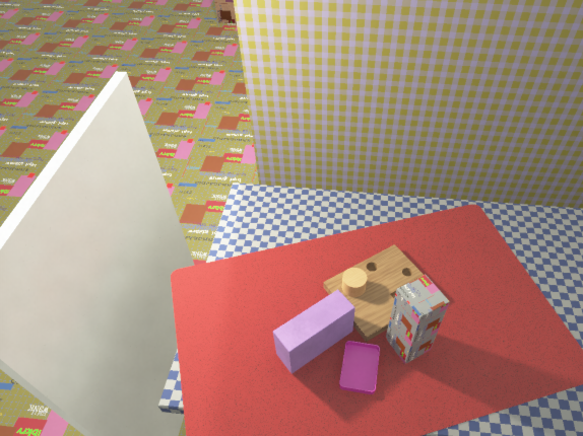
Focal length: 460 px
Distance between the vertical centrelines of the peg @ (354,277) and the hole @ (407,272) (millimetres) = 108
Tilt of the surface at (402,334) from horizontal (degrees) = 90
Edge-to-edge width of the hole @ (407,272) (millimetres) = 20
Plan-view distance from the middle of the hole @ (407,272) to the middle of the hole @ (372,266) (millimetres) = 67
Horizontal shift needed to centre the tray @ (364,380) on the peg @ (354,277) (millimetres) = 149
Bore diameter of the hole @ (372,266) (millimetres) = 22
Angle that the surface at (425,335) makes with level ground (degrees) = 90
